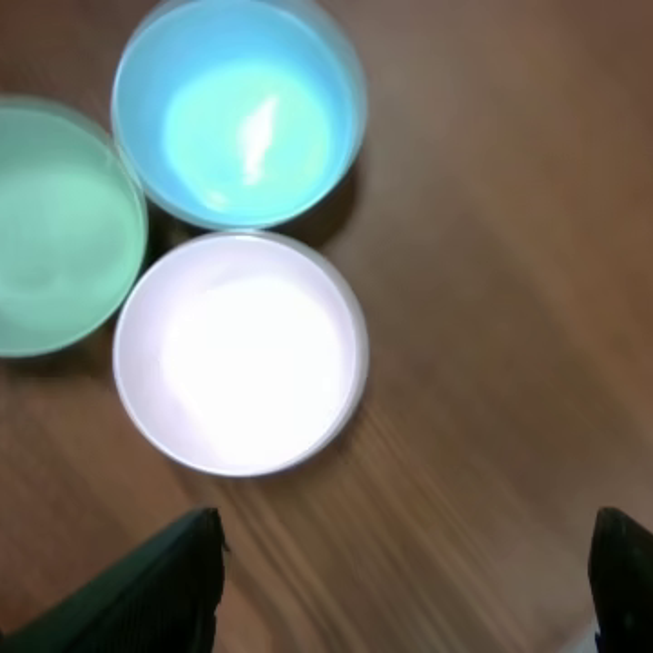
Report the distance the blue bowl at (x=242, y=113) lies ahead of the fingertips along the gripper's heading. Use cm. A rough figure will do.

Roughly 28 centimeters ahead of the tips.

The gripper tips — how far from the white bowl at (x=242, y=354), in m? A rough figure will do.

approx 0.25 meters

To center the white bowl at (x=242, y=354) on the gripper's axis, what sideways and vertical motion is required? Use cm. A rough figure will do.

Move the gripper 9 centimeters to the left and 9 centimeters down.

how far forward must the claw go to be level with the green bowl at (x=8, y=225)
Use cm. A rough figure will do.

Around 24 centimeters to go.

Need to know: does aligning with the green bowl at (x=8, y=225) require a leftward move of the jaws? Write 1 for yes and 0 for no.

1

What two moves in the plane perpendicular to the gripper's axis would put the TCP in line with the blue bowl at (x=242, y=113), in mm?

The in-plane displacement from the gripper axis to the blue bowl at (x=242, y=113) amounts to 96 millimeters to the left and 35 millimeters up.

